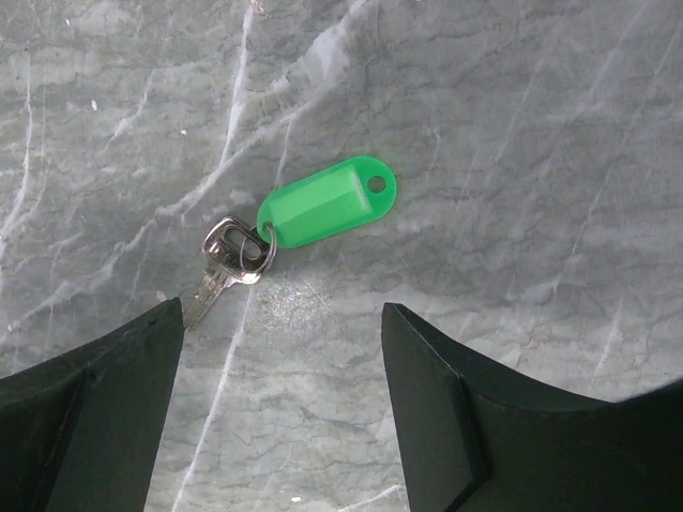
In which direction and by how much should the end effector translate sideways to align with the keys at (229, 255)? Measure in mm. Return JSON. Use signs: + is right.
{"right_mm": -21}
is the green tag at (325, 201) left of the jaws
Return JSON.
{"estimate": false}
17 mm forward along the gripper axis — would that still leave it short of the keys at (229, 255)? Return JSON.
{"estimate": true}
